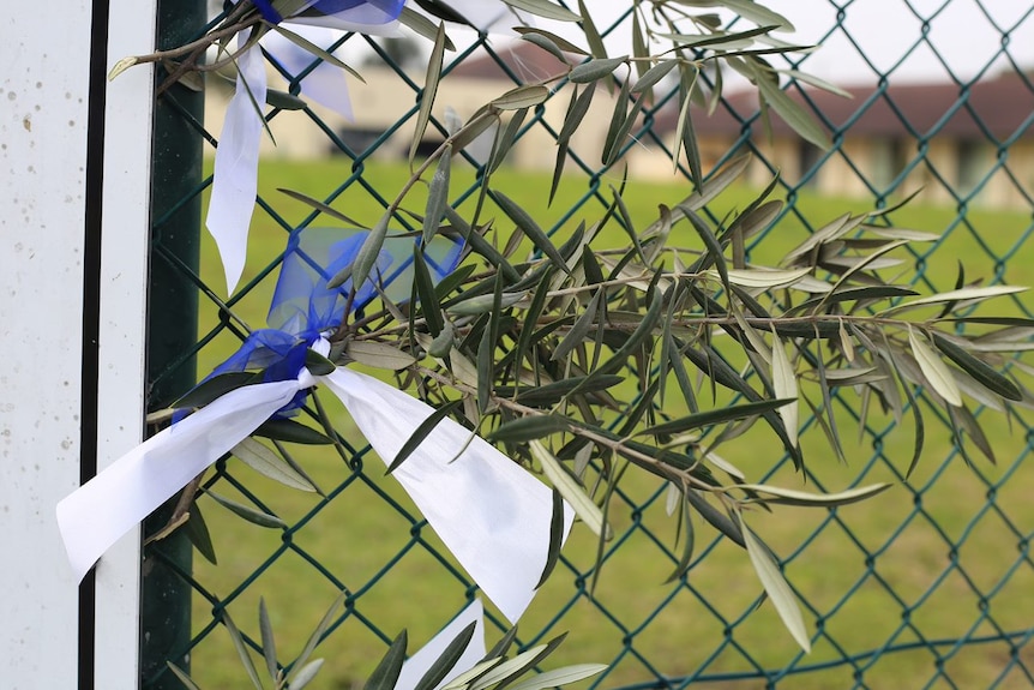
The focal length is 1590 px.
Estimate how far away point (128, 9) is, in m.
0.854
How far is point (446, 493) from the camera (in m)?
0.867
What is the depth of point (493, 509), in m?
0.866
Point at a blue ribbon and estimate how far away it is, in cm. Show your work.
Location: (325, 303)
Edges: (205, 379), (448, 238)
Size in the image = √((448 − 205)² + (379 − 238)²) = 281 px
Actual size ≈ 15.8 cm
Depth = focal length × actual size / size in the image = 1590 × 15.8 / 281 = 89.4 cm
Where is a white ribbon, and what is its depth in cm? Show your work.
Location: (385, 417)
Edges: (68, 496), (572, 514)
Size in the image = √((572 − 68)² + (514 − 496)²) = 504 px
Actual size ≈ 27.4 cm
Depth = focal length × actual size / size in the image = 1590 × 27.4 / 504 = 86.4 cm
